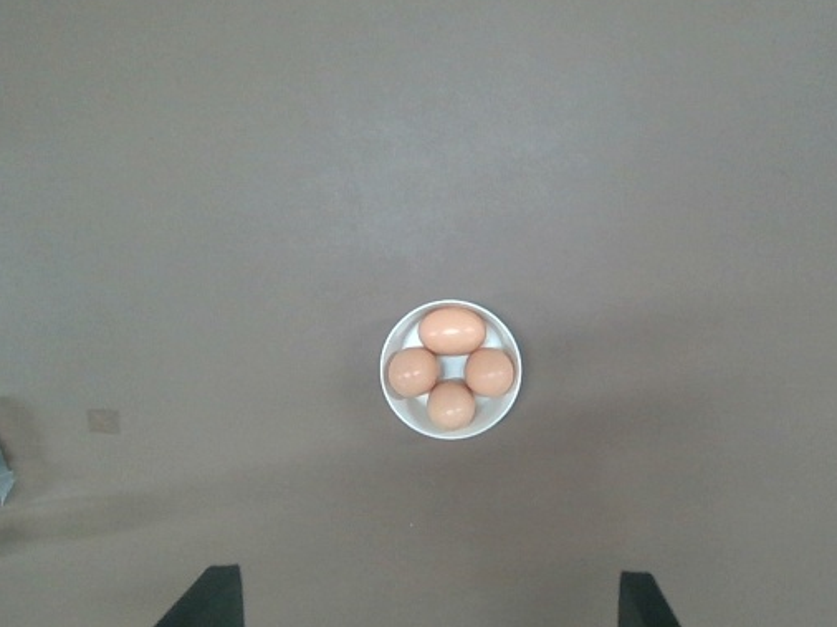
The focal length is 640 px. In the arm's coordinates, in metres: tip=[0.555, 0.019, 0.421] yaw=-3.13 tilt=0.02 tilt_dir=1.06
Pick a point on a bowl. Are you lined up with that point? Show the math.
Bowl: pixel (450, 371)
Where the gripper would land: (466, 360)
Gap right in the picture: about -0.015 m
Gap up in the picture: about -0.013 m
Picture right, in the arm's axes = (cos(yaw), sin(yaw)) = (cos(-3.13), sin(-3.13)) = (-1.000, -0.012)
Picture up, in the arm's axes = (-sin(yaw), cos(yaw)) = (0.012, -1.000)
Move = gap right * picture right + gap up * picture up = -0.015 * (-1.000, -0.012) + (-0.013) * (0.012, -1.000) = (0.015, 0.013) m
New position = tip + move = (0.555, 0.019) + (0.015, 0.013) = (0.570, 0.032) m
Length of the move = sqrt(0.015^2 + 0.013^2) = 0.01985 m
Lined up (within 0.02 m)? 0.01985 < 0.02, so yes
